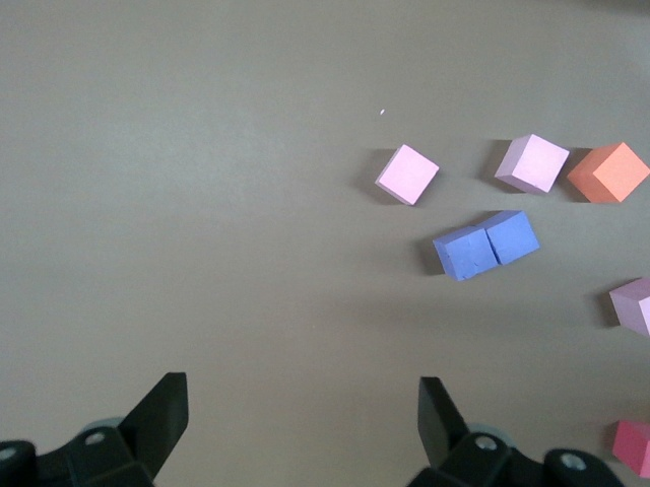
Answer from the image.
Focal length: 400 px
With y measured downward from the top of the image, whose center has the higher y number, the pink block @ (409, 171) or the purple block @ (631, 299)?
a) the purple block b) the pink block
a)
Turn the image upside down: which of the purple block @ (631, 299) or the pink block @ (409, 171) would now appear lower?
a) the purple block b) the pink block
b)
Which sideways nudge to the purple block @ (631, 299) is the risky one with the pink block @ (409, 171) nearby, left or right from the camera's view?
a) left b) right
a)
If the two objects switched spots, which would shift right in the camera's view, the purple block @ (631, 299) or the pink block @ (409, 171)?
a) the pink block b) the purple block
a)
After spinning the image half a turn, is the orange block @ (607, 175) on the right-hand side?
a) no b) yes
a)
Which side of the image centre has room free of the orange block @ (607, 175), right or left?
a) right b) left
b)
